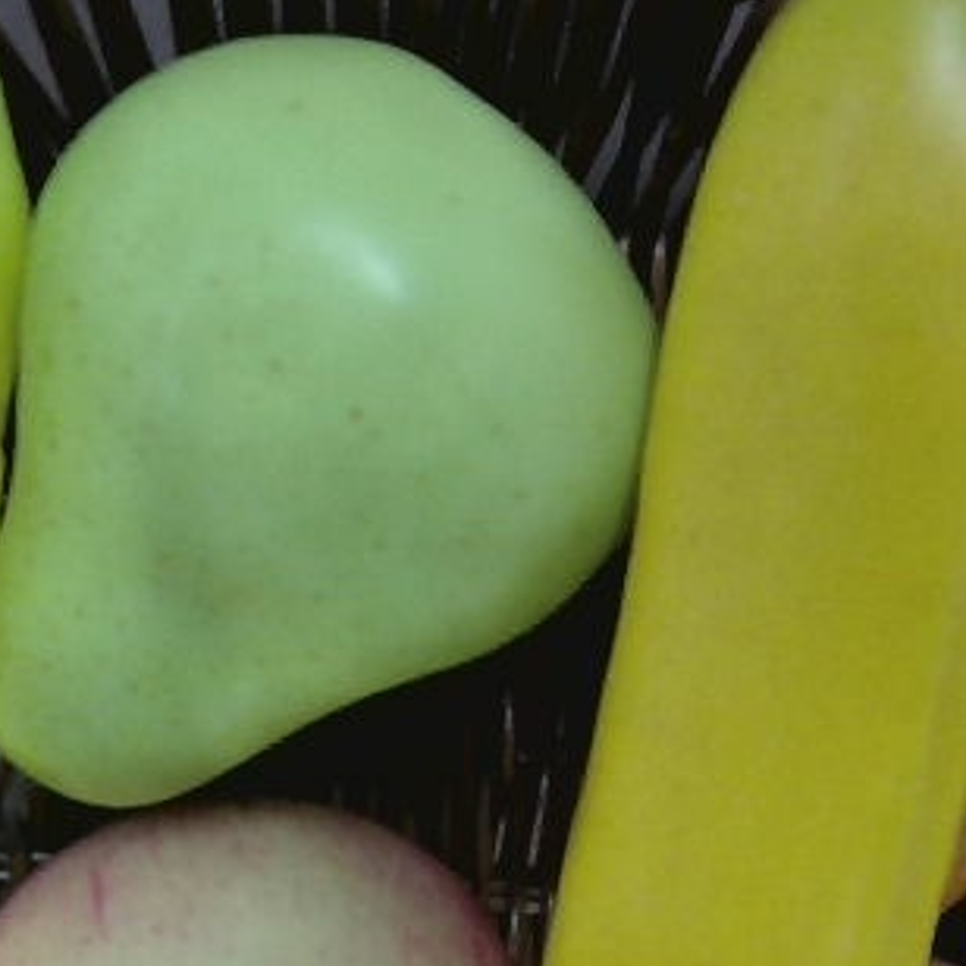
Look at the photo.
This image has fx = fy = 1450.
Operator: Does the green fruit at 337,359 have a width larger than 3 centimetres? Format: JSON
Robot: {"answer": true}
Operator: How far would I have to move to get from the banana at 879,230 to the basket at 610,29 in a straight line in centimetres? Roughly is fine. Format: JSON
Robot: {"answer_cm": 6}
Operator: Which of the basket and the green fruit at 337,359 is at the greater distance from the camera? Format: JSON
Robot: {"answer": "basket"}
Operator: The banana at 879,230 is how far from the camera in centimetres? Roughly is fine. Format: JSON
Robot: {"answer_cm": 12}
